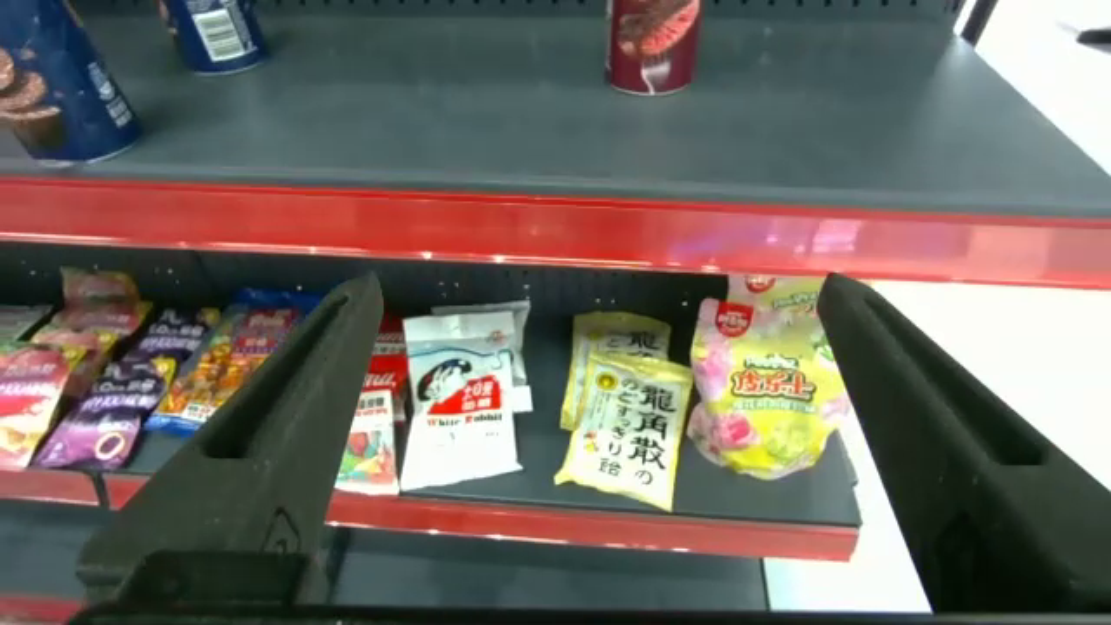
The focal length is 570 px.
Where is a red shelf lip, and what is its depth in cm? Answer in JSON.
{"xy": [657, 235], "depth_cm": 33.2}
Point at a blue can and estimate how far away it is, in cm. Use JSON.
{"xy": [66, 113], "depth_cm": 34.0}
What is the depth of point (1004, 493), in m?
0.07
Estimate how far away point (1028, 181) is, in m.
0.34
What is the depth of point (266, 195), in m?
0.34
